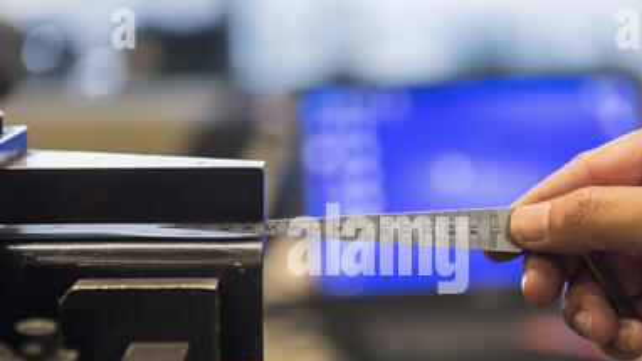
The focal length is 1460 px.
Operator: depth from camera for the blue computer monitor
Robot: 1.43 meters.
